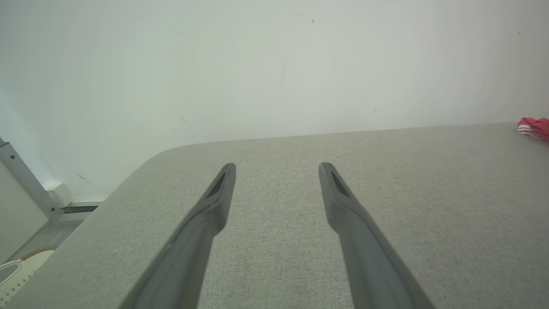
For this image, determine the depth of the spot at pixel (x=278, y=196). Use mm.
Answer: It's 294 mm away.
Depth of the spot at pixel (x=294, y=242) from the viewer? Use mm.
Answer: It's roughly 233 mm from the lens.
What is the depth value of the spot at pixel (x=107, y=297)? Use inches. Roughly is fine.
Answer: About 8 in.
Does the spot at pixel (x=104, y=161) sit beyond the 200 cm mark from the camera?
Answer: No.
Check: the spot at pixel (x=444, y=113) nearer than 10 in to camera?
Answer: No.
